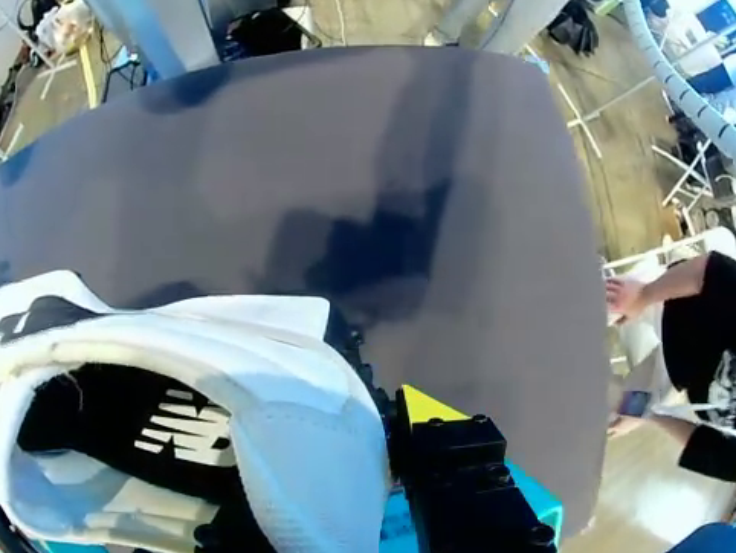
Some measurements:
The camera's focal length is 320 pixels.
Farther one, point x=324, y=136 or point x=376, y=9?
Point x=376, y=9
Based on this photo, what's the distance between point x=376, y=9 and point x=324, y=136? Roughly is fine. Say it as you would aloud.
One hundred forty-five centimetres
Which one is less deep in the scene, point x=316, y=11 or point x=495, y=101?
Point x=495, y=101
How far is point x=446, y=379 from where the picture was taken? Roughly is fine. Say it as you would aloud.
Thirty-nine centimetres
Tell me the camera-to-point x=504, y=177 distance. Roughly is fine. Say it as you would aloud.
Forty-two centimetres
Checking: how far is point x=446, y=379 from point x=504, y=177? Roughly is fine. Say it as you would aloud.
Twenty-nine centimetres
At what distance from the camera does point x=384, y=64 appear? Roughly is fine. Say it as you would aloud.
Forty centimetres
